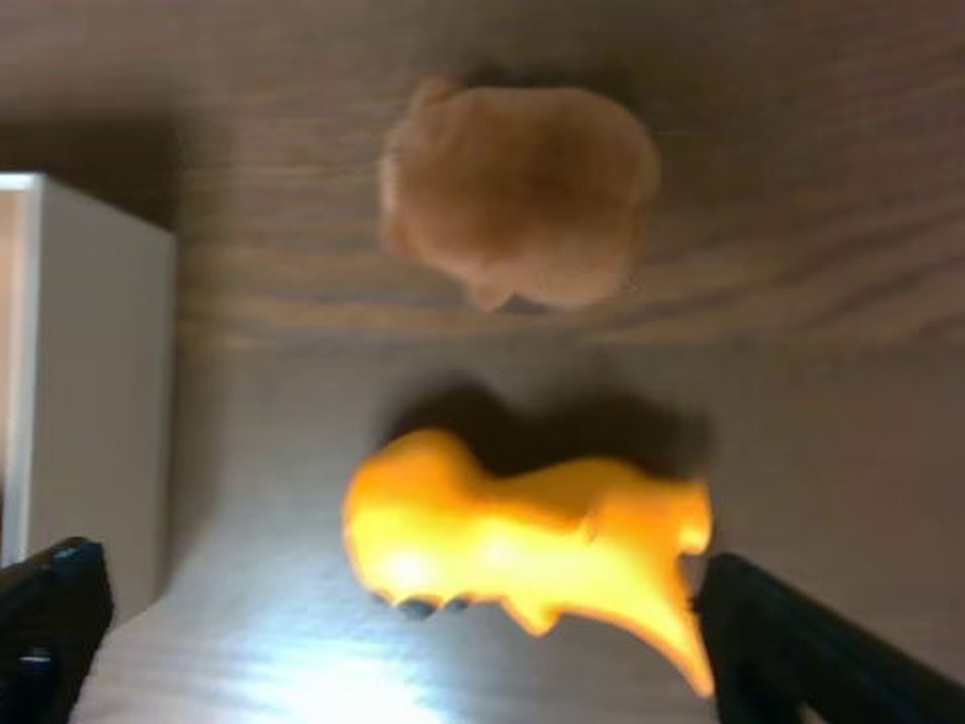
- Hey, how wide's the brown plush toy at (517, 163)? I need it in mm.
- The brown plush toy at (517, 163) is roughly 98 mm across.
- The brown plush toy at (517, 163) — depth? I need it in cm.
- The camera sees the brown plush toy at (517, 163) at a depth of 23.1 cm.
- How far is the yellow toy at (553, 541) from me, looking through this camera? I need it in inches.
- Looking through the camera, the yellow toy at (553, 541) is about 9.2 in away.
